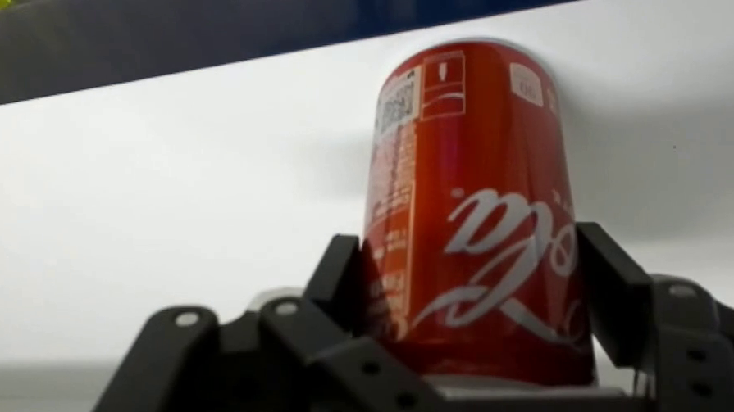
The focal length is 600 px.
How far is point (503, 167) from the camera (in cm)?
14.3
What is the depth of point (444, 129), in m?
0.151
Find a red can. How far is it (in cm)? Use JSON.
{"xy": [477, 151], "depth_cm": 14.5}
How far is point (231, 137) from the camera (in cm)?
21.8
